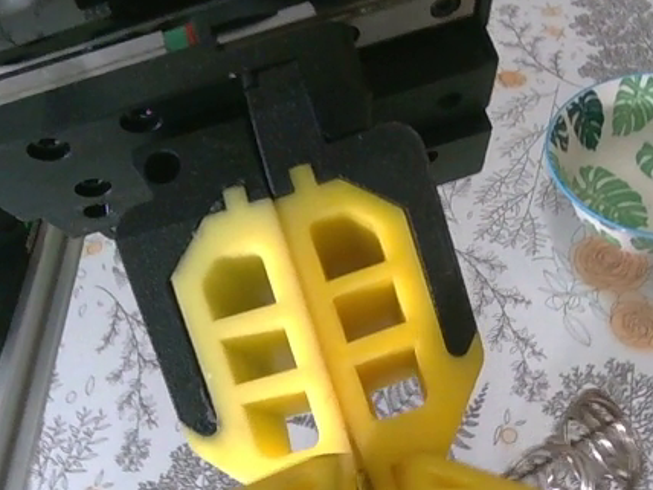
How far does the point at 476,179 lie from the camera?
0.377 meters

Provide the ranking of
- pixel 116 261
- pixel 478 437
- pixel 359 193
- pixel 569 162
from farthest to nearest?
1. pixel 116 261
2. pixel 569 162
3. pixel 478 437
4. pixel 359 193

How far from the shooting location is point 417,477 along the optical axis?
7.9cm

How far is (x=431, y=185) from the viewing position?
97 mm

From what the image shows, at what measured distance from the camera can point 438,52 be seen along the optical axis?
0.392 feet

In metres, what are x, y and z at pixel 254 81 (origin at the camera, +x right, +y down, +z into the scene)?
(-0.012, -0.027, 0.099)

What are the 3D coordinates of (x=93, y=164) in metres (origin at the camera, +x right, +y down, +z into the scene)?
(-0.041, -0.014, 0.109)

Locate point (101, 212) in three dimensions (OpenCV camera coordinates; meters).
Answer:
(-0.046, -0.007, 0.126)

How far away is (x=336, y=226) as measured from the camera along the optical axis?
0.326 feet

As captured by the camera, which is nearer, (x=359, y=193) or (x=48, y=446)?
(x=359, y=193)

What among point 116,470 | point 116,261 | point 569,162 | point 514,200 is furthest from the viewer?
point 116,261

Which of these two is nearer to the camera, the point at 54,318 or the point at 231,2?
the point at 231,2

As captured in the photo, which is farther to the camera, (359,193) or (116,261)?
(116,261)

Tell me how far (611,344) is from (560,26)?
286mm

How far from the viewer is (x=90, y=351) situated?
0.354 metres

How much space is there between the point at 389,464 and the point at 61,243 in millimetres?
383

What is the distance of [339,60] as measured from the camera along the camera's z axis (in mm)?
99

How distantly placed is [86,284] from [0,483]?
124mm

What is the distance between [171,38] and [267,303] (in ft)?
0.162

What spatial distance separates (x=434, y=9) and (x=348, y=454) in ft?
0.265

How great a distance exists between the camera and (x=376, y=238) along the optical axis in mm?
99

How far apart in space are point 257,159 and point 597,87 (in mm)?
290

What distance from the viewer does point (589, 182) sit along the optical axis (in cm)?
33.6
